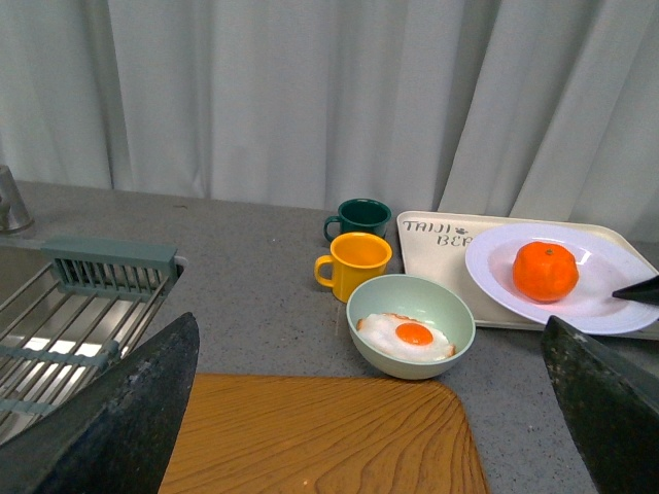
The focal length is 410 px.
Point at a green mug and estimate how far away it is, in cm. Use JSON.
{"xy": [376, 215], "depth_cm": 60.6}
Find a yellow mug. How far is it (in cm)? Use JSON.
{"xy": [360, 256], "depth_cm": 52.9}
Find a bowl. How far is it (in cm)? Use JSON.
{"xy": [417, 297], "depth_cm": 47.9}
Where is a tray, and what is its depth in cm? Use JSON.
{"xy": [436, 239], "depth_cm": 66.0}
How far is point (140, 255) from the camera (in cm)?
58.6
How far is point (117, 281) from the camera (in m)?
0.61
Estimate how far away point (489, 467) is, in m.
0.35
